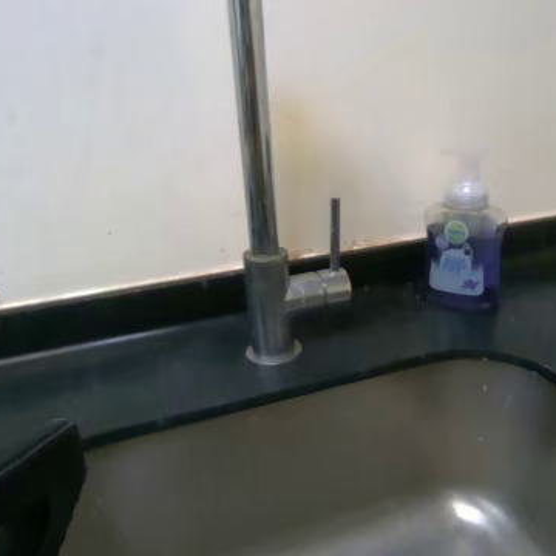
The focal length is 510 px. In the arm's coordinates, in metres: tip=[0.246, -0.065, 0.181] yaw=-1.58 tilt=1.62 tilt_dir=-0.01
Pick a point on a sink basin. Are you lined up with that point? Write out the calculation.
Sink basin: at (413, 462)
Going straight down, the gripper lands: below the image
Gap right in the image ≈ 0.046 m
Gap up in the image ≈ 0.266 m
Image right, in the arm's axes = (cos(yaw), sin(yaw)) = (cos(-1.58), sin(-1.58)) = (-0.009, -1.000)
Image up, in the arm's axes = (-sin(yaw), cos(yaw)) = (1.000, -0.009)
Move = gap right × image right + gap up × image up = 0.046 × (-0.009, -1.000) + 0.266 × (1.000, -0.009) = (0.266, -0.048) m
Goal = tip + move = (0.246, -0.065) + (0.266, -0.048) = (0.512, -0.113) m
Length of the move = √(0.266² + (-0.048)²) = 0.270 m
Lined up (within 0.02 m)? 0.270 ≥ 0.02, so no
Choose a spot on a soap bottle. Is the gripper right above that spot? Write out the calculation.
Soap bottle: at (464, 221)
Going straight down, the gripper lands: below the image
Gap right in the image ≈ 0.113 m
Gap up in the image ≈ 0.388 m
Image right, in the arm's axes = (cos(yaw), sin(yaw)) = (cos(-1.58), sin(-1.58)) = (-0.009, -1.000)
Image up, in the arm's axes = (-sin(yaw), cos(yaw)) = (1.000, -0.009)
Move = gap right × image right + gap up × image up = 0.113 × (-0.009, -1.000) + 0.388 × (1.000, -0.009) = (0.387, -0.116) m
Goal = tip + move = (0.246, -0.065) + (0.387, -0.116) = (0.633, -0.181) m
Length of the move = √(0.387² + (-0.116)²) = 0.404 m
Lined up (within 0.02 m)? 0.404 ≥ 0.02, so no
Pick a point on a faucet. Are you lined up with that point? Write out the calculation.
Faucet: at (283, 294)
Going straight down, the gripper lands: below the image
Gap right in the image ≈ -0.052 m
Gap up in the image ≈ 0.288 m
Image right, in the arm's axes = (cos(yaw), sin(yaw)) = (cos(-1.58), sin(-1.58)) = (-0.009, -1.000)
Image up, in the arm's axes = (-sin(yaw), cos(yaw)) = (1.000, -0.009)
Move = gap right × image right + gap up × image up = -0.052 × (-0.009, -1.000) + 0.288 × (1.000, -0.009) = (0.288, 0.049) m
Goal = tip + move = (0.246, -0.065) + (0.288, 0.049) = (0.534, -0.016) m
Length of the move = √(0.288² + 0.049²) = 0.292 m
Lined up (within 0.02 m)? 0.292 ≥ 0.02, so no
